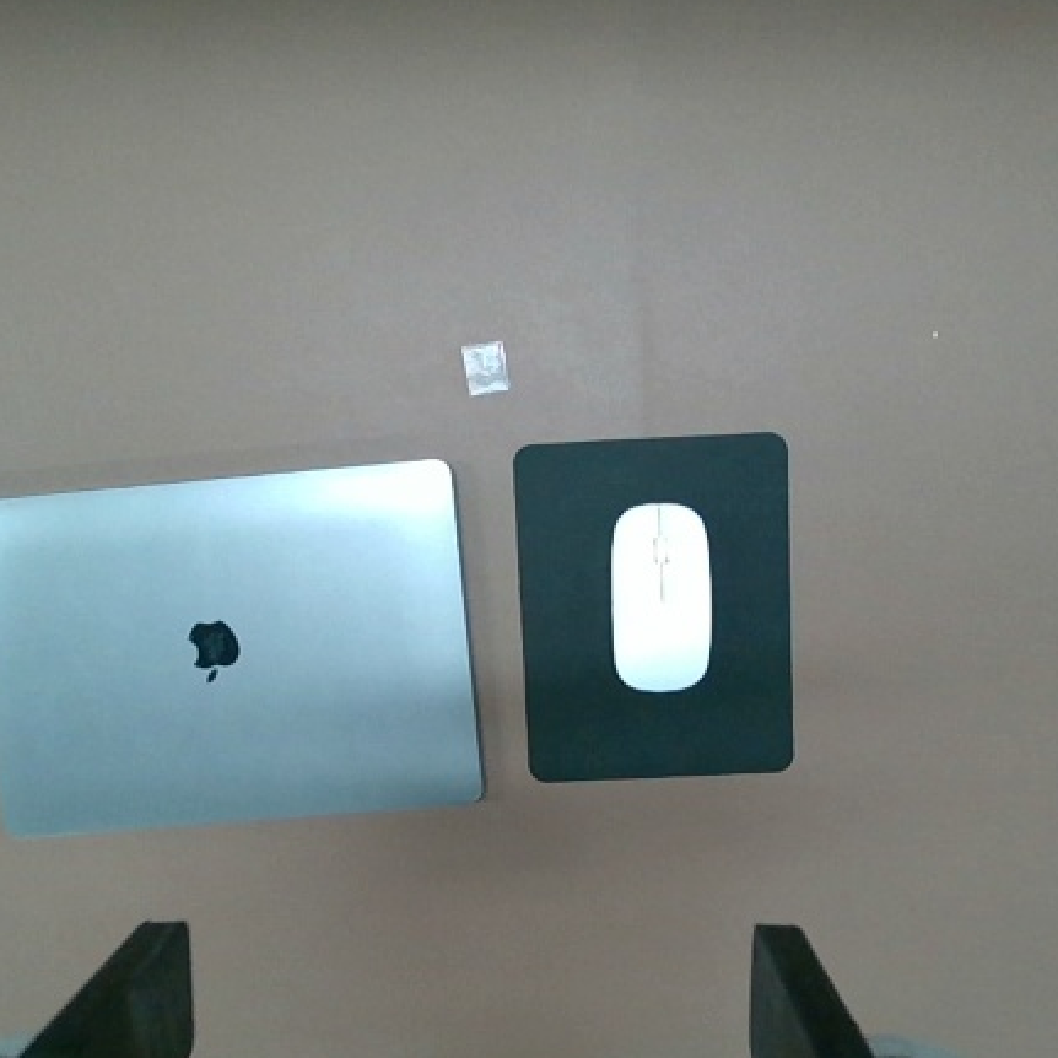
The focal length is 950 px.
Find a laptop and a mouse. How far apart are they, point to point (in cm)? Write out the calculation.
Laptop: pixel (217, 649), depth ≈ 57.5 cm
Mouse: pixel (659, 538), depth ≈ 57.0 cm
Offset across the image ≈ 27.5 cm
Depth offset = 57.5 - 57.0 = 0.5 cm
Straight-line distance = √(offset across the image² + depth offset²) = √(27.5² + 0.5²) = 27.5 cm
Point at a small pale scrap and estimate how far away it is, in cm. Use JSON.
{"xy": [484, 357], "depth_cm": 56.2}
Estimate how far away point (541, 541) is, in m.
0.573
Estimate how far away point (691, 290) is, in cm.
55.5
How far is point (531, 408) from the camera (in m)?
0.565
